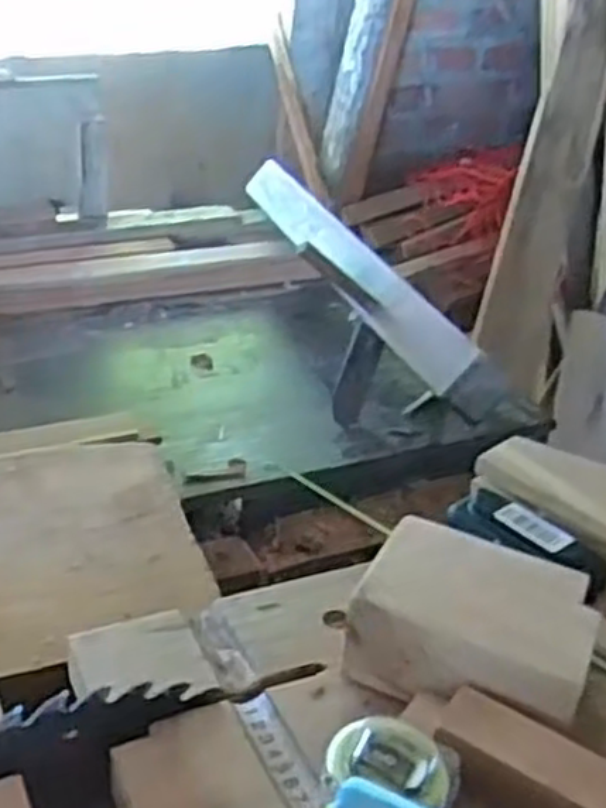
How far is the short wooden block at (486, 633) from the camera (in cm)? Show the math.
Endpoints: (353, 590), (589, 668)
Physical span ≈ 14.1 cm
Span in the image = √((589 − 353)² + (668 − 590)²) = 249 px
Focal length ≈ 990 px
Depth = focal length × physical span ÷ span in the image = 990 × 14.1 ÷ 249 = 56.1 cm
